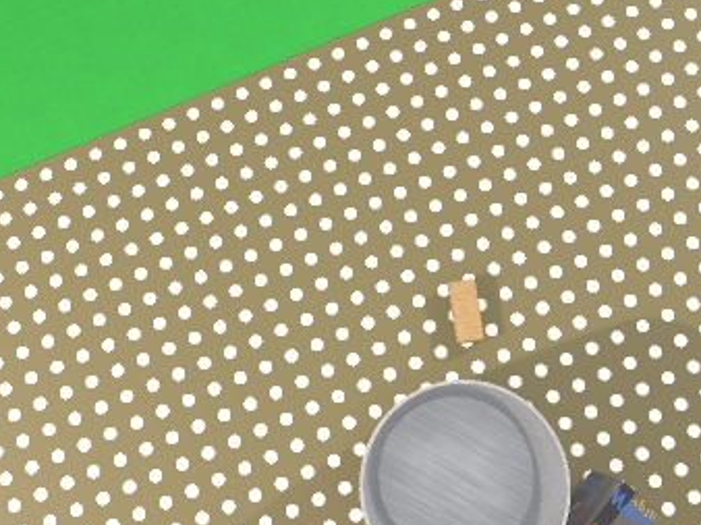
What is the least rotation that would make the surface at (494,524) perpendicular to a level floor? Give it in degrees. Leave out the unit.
90
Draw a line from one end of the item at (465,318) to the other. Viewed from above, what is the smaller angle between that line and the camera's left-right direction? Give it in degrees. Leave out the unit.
82
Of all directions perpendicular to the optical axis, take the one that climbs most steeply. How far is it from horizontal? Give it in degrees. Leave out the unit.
11
